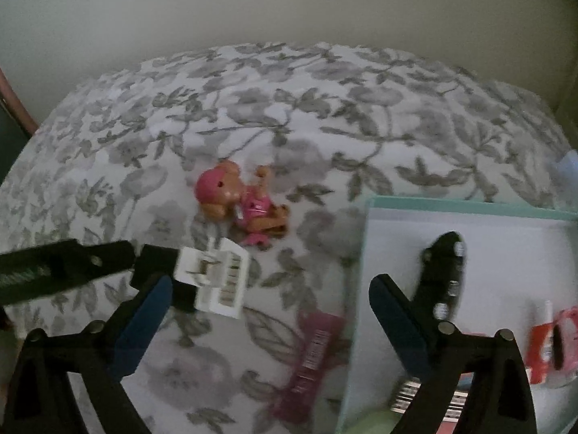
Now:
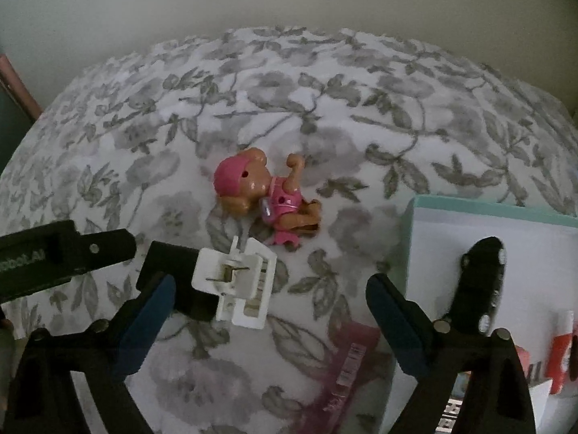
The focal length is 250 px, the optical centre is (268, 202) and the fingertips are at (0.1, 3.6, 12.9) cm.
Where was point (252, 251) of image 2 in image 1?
[226, 249]
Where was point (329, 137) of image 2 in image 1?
[299, 149]
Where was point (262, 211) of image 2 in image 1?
[236, 216]
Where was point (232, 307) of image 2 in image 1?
[209, 296]
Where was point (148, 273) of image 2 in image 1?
[143, 274]
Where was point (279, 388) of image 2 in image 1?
[255, 372]
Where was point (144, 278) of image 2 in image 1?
[139, 278]
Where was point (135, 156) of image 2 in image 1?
[128, 170]
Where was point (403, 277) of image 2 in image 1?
[359, 271]
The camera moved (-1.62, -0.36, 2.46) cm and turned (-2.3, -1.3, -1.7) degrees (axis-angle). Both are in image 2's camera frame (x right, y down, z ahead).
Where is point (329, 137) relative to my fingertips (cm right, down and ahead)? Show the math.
Match in image 1: (299, 149)
Lens distortion: too large to triangulate
Depth ≈ 19.6 cm
Right of the camera ≈ 5.0 cm
Down from the camera ≈ -5.4 cm
From the fingertips = (right, down, depth) - fingertips = (5.0, -5.4, 19.6) - (0.1, 3.6, 12.9) = (4.9, -9.0, 6.7) cm
Is that point where the fingertips would close? no
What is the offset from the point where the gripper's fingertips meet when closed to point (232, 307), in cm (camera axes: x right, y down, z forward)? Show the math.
Match in image 1: (209, 296)
Lens distortion: small
With the camera's turn undone = (209, 296) rotated by (2.3, 1.3, 1.7) degrees = (213, 283)
Disparity in y = 283 - 307 = -24 px
Pixels from centre = 283 - 202 = 81 px
Depth = (focal length · move down - pixels from centre · move ahead) / disparity = (250 · (-0.36) - 81 · 2.46) / (-24) = (-90 - 199.26) / (-24) = -289.26 / (-24) = 12.1 cm
Right of the camera ≈ -1.9 cm
Down from the camera ≈ 5.4 cm
From the fingertips = (right, down, depth) - fingertips = (-1.9, 5.4, 12.1) - (0.1, 3.6, 12.9) = (-2.0, 1.8, -0.8) cm
Is that point where the fingertips would close? maybe
